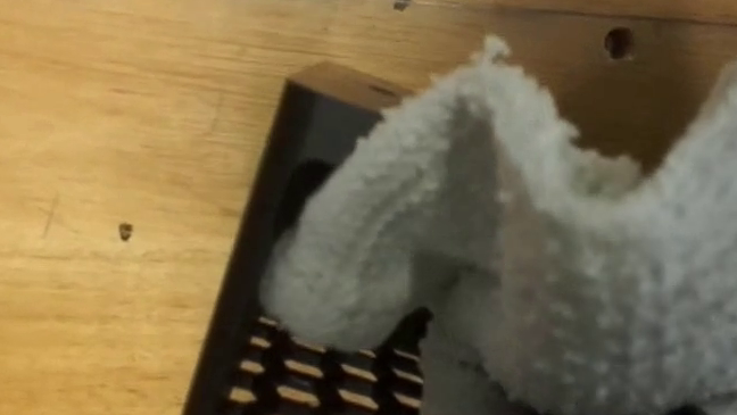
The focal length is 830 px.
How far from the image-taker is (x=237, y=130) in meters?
0.269

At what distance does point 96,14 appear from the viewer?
262 millimetres

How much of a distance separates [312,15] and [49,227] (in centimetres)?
10.8

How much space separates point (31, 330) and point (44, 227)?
0.036m

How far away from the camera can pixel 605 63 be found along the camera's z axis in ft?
0.865

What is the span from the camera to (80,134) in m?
0.269

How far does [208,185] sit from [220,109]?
0.025m

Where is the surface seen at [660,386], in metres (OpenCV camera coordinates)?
(0.042, 0.026, 0.118)

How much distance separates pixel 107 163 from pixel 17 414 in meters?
0.094

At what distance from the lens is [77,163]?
0.271m

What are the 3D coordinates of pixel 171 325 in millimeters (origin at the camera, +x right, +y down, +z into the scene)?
(-66, 40, 281)

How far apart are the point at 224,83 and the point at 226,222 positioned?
0.044 meters

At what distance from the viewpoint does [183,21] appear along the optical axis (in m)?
0.262

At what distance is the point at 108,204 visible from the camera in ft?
0.897

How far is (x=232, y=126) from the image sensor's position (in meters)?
0.268

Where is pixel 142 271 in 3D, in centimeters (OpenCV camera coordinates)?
(-7.4, 2.1, 27.8)

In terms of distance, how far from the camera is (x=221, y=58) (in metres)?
0.264
